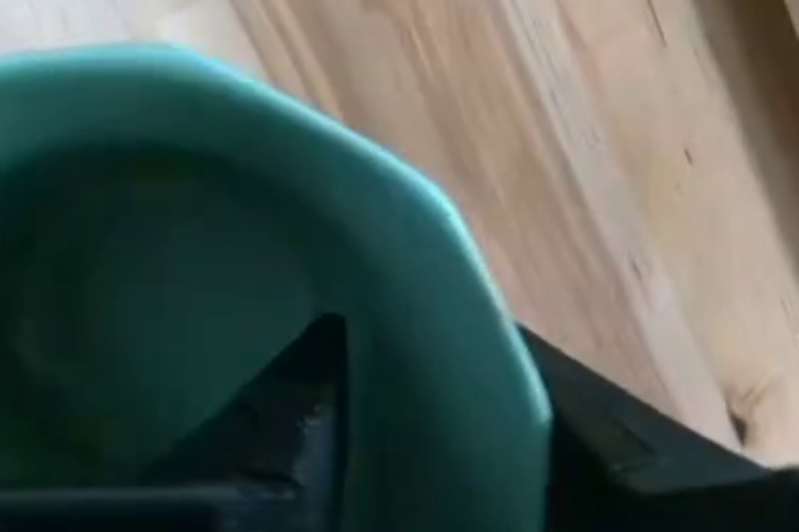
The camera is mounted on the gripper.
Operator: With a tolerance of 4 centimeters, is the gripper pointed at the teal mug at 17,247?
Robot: No
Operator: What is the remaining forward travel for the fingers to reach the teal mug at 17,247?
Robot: About 1.0 inches
